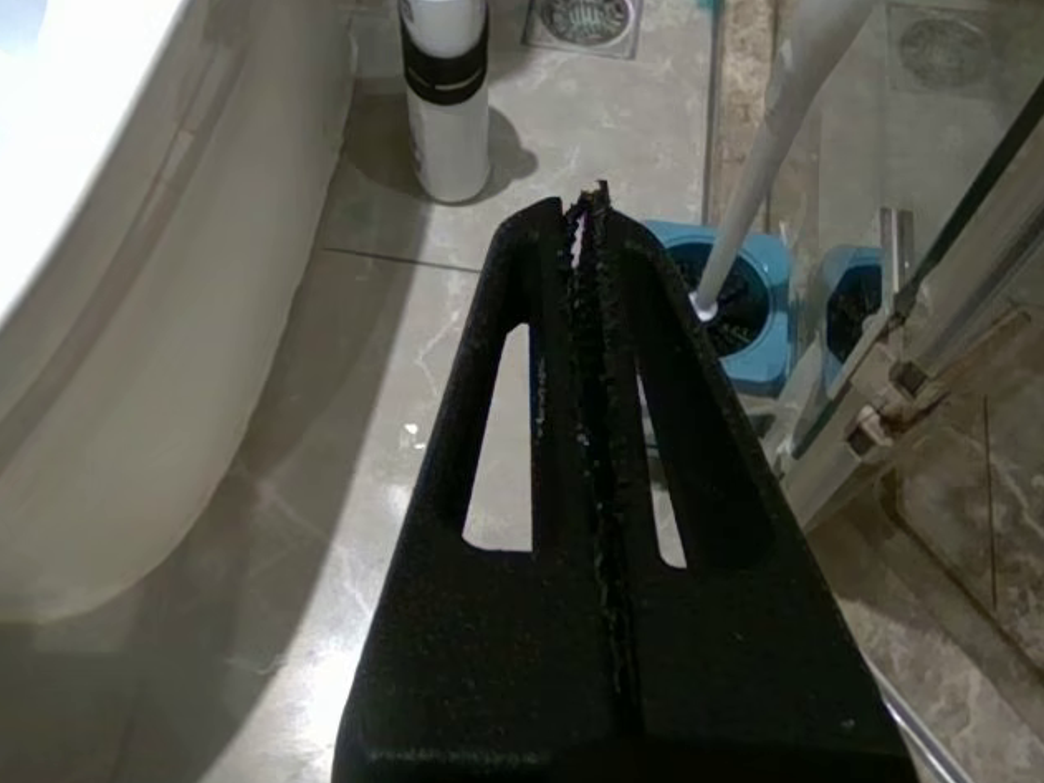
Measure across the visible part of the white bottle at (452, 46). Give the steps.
True size ≈ 5.8 cm
Endpoints: (403, 46), (487, 47)
Size in the image = √((487 - 403)² + (47 - 46)²) = 84 px
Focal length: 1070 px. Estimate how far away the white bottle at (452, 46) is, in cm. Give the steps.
Distance from the camera = focal length · true size / size in the image = 1070 · 5.8 / 84 = 73.9 cm
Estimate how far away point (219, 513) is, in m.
0.748
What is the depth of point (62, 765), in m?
0.675
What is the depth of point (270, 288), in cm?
80.6
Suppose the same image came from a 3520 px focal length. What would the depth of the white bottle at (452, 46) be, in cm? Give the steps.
Distance from the camera = focal length · true size / size in the image = 3520 · 5.8 / 84 = 243.0 cm
